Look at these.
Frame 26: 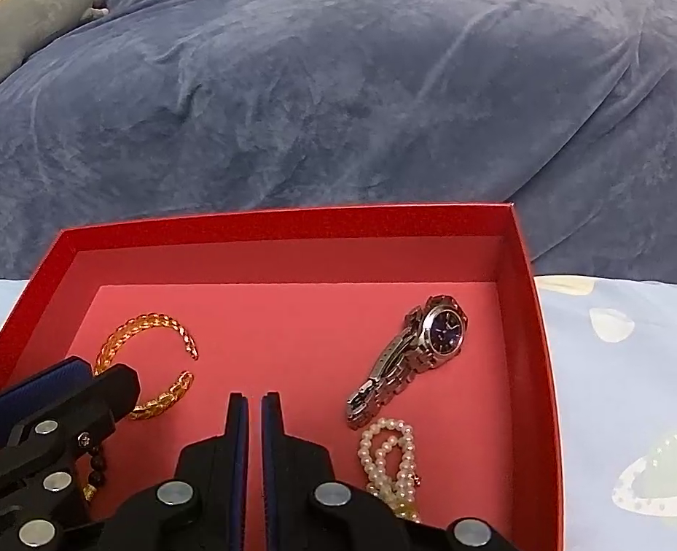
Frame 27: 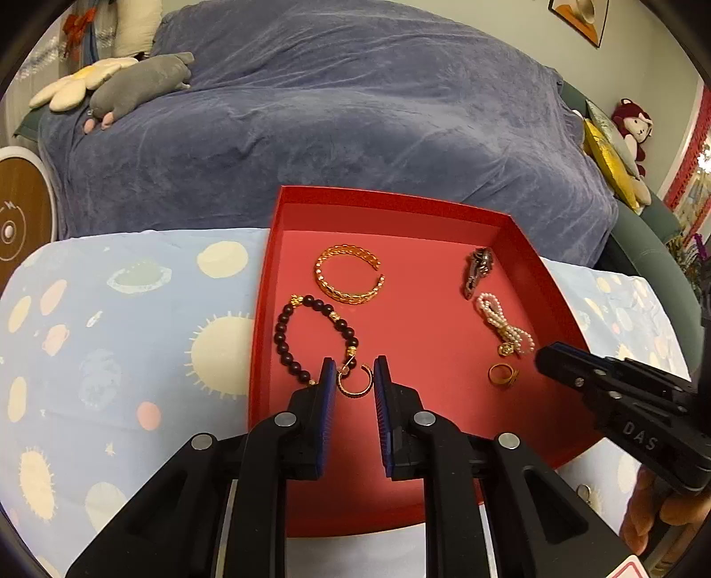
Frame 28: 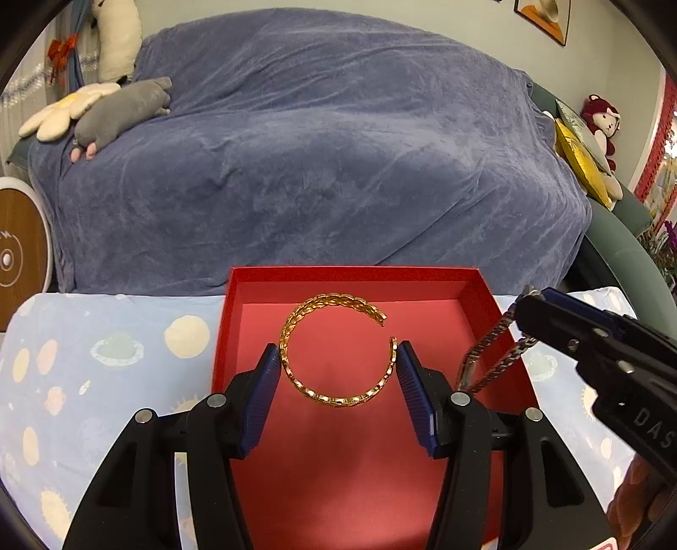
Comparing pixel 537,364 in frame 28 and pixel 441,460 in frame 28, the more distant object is pixel 537,364 in frame 28.
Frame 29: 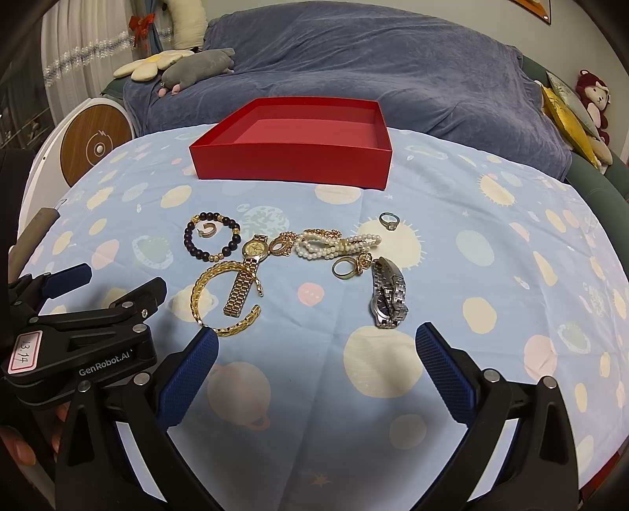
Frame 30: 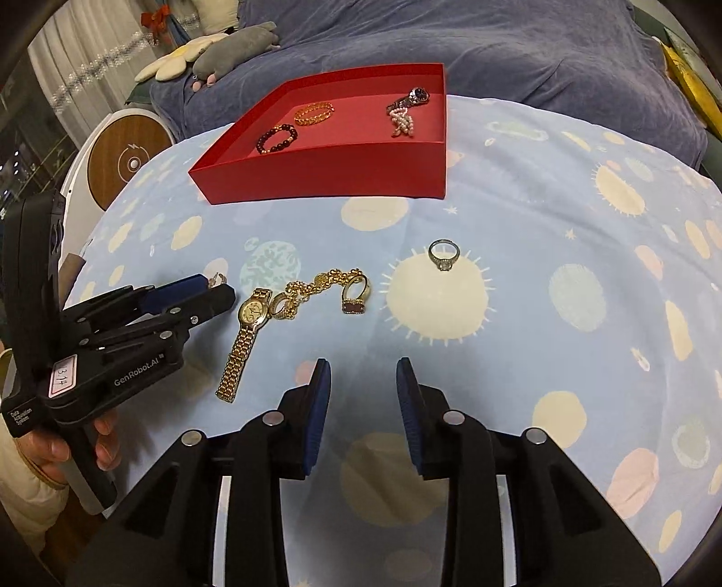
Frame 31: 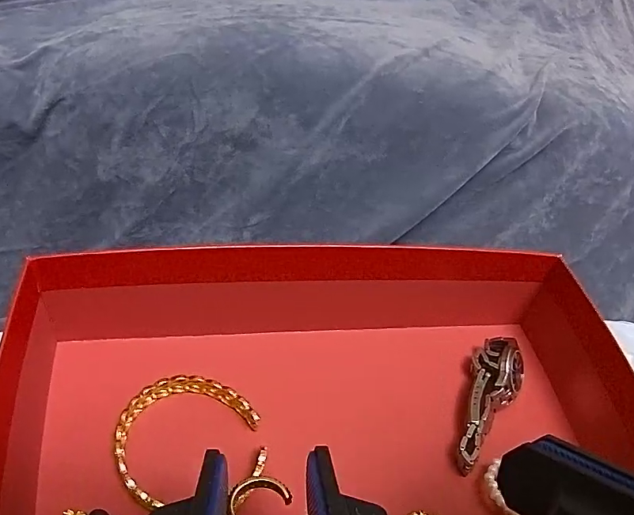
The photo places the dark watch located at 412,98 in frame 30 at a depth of 281mm.
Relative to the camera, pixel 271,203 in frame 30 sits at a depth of 235mm.
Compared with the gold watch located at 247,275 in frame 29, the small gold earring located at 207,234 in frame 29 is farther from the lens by 30mm.
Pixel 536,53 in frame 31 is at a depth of 791mm.
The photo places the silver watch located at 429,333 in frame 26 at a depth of 185mm.
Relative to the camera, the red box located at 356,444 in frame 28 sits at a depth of 173mm.
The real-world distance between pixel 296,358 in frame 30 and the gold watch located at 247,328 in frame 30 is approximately 41mm.
